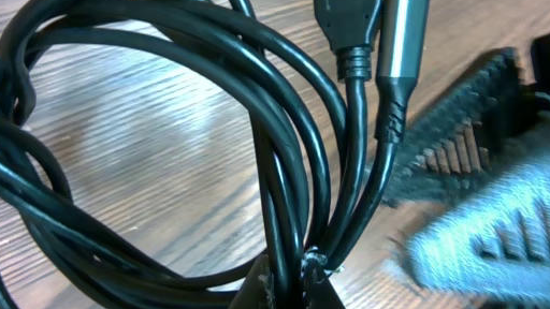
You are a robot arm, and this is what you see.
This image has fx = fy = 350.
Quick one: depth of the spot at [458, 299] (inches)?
11.4 inches.
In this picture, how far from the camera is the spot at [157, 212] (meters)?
0.220 meters.
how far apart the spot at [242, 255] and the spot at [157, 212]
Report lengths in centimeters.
6.2 centimeters.
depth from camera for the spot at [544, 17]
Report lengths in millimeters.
334 millimeters.
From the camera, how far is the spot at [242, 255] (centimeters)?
23.5 centimeters.
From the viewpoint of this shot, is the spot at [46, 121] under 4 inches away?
No.
